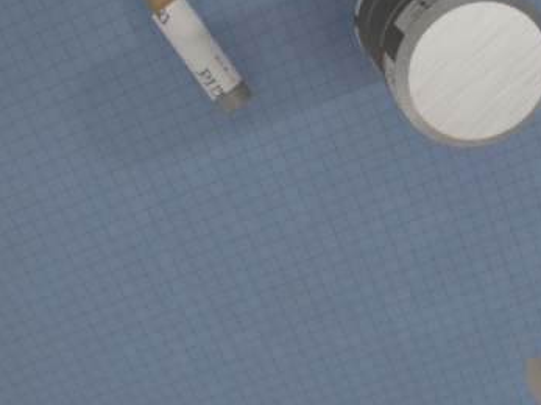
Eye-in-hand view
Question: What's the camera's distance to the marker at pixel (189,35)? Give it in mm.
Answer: 373 mm

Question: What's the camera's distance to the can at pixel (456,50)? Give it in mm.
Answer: 261 mm

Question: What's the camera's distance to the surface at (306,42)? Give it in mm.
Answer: 393 mm

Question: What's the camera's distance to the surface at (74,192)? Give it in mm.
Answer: 419 mm

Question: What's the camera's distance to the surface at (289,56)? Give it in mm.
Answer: 395 mm

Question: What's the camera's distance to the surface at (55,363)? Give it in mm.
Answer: 457 mm

